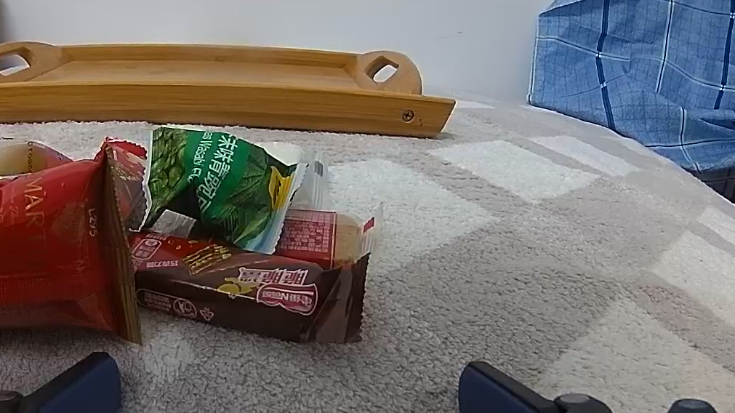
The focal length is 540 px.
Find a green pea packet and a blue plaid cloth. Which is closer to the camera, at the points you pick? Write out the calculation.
Green pea packet: pixel (214, 183), depth ≈ 18.6 cm
Blue plaid cloth: pixel (718, 35), depth ≈ 54.7 cm
Compare the depths: 18.6 < 54.7
Closer: green pea packet
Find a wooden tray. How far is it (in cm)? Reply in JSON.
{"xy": [278, 88], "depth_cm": 32.9}
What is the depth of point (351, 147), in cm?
31.6
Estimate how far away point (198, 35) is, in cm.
71.3
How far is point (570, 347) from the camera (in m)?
0.17
